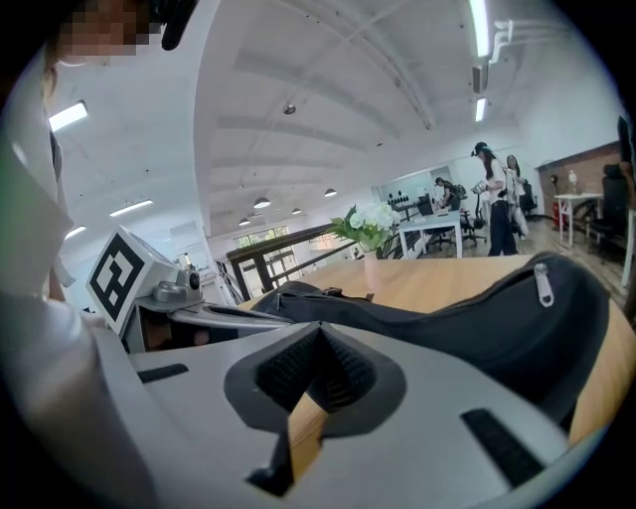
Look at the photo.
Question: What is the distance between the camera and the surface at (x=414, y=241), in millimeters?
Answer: 2822 mm.

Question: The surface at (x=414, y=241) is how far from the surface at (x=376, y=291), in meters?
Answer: 2.981 m.

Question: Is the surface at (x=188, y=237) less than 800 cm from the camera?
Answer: Yes.

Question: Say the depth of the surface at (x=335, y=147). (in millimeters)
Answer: 4495 mm.

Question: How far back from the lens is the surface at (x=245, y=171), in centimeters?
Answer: 405.3 cm.

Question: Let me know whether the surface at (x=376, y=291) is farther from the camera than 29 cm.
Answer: Yes.

